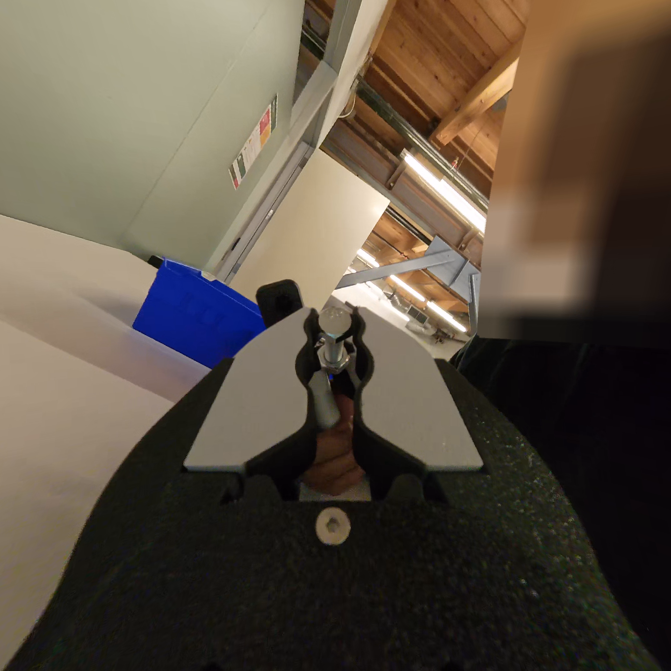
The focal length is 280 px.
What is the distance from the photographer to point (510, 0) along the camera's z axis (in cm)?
194.3

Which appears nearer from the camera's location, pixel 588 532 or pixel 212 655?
pixel 212 655

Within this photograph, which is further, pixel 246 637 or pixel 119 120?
pixel 119 120

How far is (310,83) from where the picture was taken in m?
1.911

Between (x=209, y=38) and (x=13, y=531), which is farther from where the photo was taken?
(x=209, y=38)

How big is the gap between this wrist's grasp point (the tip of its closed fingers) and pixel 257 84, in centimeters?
137.9

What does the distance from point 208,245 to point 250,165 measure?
1.686ft

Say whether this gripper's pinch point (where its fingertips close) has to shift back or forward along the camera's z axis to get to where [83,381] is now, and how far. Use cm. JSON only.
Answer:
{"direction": "forward", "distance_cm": 7.4}

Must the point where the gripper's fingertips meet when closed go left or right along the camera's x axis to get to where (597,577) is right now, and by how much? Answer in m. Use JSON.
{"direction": "right", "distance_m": 0.044}

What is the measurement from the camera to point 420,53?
101.48 inches

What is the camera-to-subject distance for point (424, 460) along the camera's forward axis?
0.211 ft

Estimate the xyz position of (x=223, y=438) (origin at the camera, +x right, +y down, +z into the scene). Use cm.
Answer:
(-2.8, 2.5, 6.9)

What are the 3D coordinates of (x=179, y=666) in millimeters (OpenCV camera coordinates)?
(-20, 43, 36)

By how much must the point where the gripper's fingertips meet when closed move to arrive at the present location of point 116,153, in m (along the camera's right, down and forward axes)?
(-0.508, -0.414, 0.511)

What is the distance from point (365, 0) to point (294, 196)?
4.943 ft

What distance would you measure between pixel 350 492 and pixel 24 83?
2.403 ft

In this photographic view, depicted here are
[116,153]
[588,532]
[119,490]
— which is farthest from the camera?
[116,153]

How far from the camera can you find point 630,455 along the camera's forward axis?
20.9 cm

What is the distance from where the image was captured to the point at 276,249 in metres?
2.875

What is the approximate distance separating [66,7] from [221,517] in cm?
72.7

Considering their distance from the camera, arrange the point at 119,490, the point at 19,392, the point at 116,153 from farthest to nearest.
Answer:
the point at 116,153
the point at 19,392
the point at 119,490

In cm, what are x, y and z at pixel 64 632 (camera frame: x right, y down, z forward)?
(-4.0, 4.3, 4.1)

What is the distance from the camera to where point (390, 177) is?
3498mm

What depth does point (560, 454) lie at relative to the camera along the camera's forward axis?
24.7 cm

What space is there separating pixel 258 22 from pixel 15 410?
1.221 m

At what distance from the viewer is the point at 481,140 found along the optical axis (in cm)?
299.3
